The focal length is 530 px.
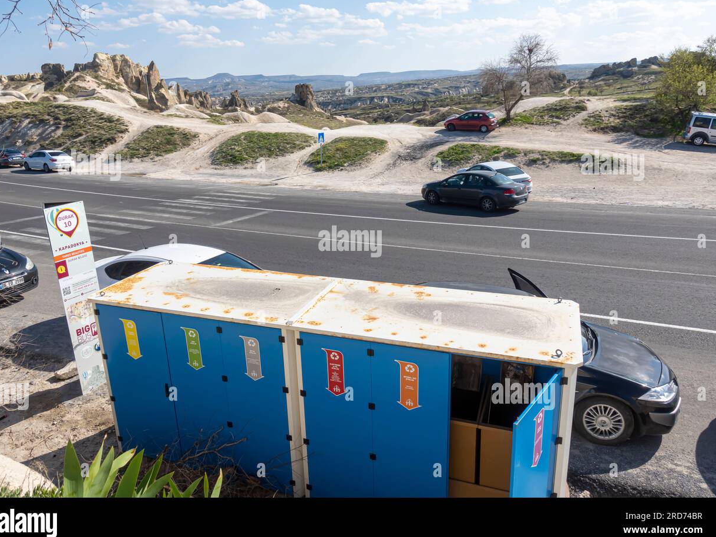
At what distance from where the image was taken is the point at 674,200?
21.4m

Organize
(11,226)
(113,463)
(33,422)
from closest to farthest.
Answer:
(113,463) < (33,422) < (11,226)

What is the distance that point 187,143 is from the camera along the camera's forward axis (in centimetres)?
4063

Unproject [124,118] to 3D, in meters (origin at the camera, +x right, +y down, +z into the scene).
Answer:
(-20.77, -13.28, 46.99)

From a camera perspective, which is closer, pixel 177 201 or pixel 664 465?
pixel 664 465

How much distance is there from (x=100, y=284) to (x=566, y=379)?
8498mm

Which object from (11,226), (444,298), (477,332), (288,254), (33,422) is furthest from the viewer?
(11,226)

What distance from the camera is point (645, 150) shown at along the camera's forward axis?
28488 mm

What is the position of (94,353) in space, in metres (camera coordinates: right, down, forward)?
(-4.14, 1.33, 8.30)

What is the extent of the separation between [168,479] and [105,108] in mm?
54459

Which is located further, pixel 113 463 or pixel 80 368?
pixel 80 368

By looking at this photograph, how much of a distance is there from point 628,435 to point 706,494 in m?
0.97

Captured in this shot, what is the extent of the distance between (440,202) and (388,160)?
1068cm

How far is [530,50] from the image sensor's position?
120 ft

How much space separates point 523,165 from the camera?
2765cm

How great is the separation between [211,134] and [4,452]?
38296mm

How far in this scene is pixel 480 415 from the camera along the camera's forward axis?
5216mm

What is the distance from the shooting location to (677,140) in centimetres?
3019

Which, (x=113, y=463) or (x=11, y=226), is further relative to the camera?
(x=11, y=226)

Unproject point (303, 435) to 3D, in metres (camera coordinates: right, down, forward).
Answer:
(-0.58, 1.76, 5.60)

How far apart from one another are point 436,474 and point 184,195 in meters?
24.1

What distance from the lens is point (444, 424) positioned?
195 inches
